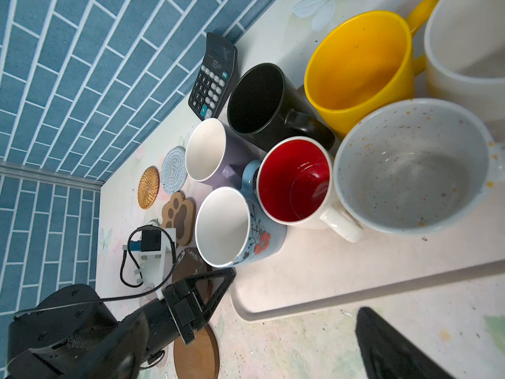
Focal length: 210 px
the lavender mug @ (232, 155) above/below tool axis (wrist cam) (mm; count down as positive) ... -9
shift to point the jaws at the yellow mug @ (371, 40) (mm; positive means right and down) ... +115, -121
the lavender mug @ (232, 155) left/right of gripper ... left
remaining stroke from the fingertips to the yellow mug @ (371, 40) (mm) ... 172
